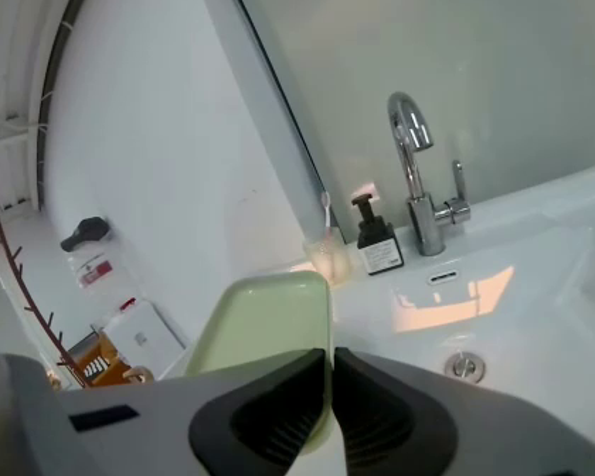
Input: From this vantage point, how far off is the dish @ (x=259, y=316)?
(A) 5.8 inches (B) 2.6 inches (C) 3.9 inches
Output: (A) 5.8 inches
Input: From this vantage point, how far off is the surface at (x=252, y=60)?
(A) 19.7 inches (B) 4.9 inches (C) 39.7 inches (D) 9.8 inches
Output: (A) 19.7 inches
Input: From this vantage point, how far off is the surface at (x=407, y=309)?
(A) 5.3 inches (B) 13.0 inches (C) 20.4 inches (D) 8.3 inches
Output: (B) 13.0 inches
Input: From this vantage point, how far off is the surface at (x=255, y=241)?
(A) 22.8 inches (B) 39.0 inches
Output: (A) 22.8 inches
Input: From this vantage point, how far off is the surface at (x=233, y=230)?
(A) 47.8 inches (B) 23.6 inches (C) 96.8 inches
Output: (B) 23.6 inches
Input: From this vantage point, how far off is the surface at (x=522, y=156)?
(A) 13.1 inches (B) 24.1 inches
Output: (A) 13.1 inches
